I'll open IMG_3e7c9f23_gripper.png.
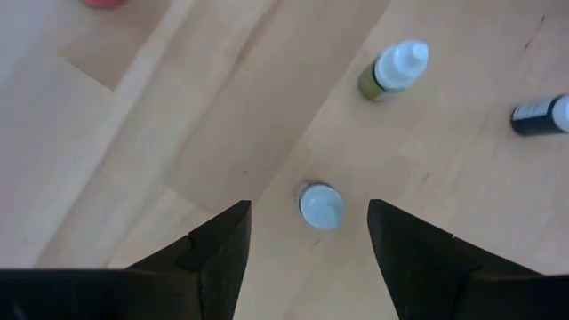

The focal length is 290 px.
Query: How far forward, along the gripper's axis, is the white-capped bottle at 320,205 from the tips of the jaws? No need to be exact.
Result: 1 cm.
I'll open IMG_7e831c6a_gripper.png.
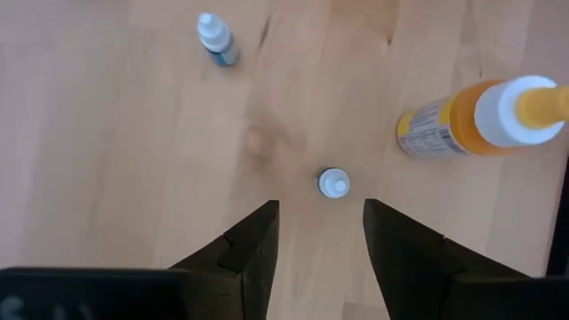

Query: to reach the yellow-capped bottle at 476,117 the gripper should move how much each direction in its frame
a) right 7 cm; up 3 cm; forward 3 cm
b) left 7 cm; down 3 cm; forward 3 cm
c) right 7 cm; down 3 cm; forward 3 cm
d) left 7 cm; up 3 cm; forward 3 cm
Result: a) right 7 cm; up 3 cm; forward 3 cm
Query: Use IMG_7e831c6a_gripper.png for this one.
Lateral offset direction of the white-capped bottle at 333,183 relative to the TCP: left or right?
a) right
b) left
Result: a) right
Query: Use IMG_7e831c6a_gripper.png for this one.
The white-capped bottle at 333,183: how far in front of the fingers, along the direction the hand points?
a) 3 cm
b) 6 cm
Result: b) 6 cm
